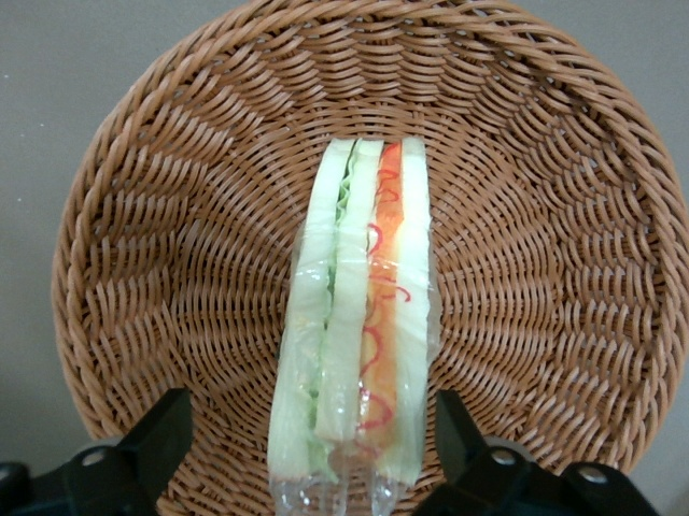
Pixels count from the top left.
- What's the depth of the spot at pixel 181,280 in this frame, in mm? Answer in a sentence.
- Relative to the camera, the spot at pixel 181,280 sits at a depth of 231 mm.
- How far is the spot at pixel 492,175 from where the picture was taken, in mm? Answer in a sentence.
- Seen from the camera, the spot at pixel 492,175 lies at a depth of 223 mm.
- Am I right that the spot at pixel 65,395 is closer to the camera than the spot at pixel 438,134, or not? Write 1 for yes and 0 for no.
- 0
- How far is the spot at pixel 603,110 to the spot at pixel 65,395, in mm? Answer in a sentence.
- The distance from the spot at pixel 603,110 to the spot at pixel 65,395 is 324 mm.
